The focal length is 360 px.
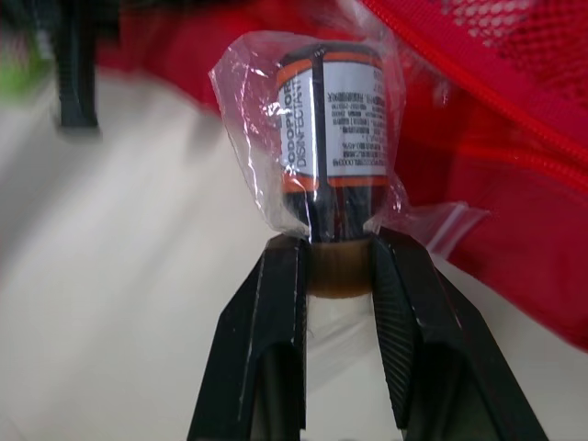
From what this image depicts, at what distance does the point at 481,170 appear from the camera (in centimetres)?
11.2

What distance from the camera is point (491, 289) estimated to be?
10.6 cm

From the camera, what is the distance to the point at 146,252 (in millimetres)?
174

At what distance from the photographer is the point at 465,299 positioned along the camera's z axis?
6.6cm

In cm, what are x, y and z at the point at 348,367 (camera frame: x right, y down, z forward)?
(1.6, 4.4, 10.7)

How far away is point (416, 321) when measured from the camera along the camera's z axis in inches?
2.38

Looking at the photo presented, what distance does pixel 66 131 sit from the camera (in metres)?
0.14

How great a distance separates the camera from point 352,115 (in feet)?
0.28

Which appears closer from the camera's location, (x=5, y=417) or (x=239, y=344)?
(x=239, y=344)

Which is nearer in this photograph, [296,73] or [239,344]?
[239,344]

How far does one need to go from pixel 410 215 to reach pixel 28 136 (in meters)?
0.26

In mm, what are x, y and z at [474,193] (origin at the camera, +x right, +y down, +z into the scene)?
(56, -9, 111)

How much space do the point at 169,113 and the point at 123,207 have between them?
0.06 meters

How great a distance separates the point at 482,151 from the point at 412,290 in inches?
2.78

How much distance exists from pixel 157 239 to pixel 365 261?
12.1 centimetres

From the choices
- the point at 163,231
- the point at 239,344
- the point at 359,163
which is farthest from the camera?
the point at 163,231

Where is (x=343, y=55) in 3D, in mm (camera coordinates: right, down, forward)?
(11, -40, 86)

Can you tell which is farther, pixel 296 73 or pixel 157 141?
pixel 157 141

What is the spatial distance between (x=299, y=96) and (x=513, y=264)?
0.08 metres

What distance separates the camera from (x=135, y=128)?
0.653ft

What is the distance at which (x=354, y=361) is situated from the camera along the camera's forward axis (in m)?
0.11

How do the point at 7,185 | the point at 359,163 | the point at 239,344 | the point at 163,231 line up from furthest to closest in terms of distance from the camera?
the point at 7,185 → the point at 163,231 → the point at 359,163 → the point at 239,344
